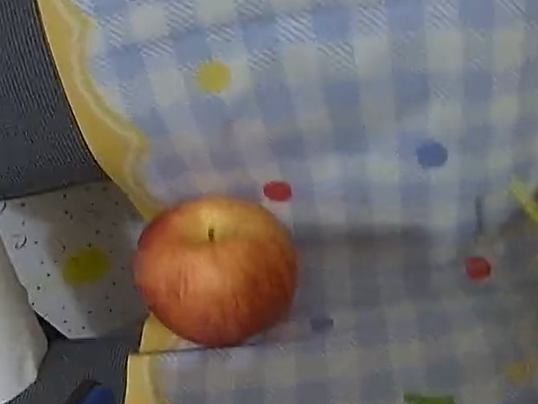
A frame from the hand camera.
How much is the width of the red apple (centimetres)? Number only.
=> 8
